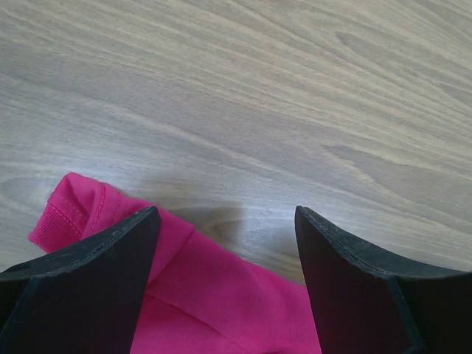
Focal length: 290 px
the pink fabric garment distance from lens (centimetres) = 16
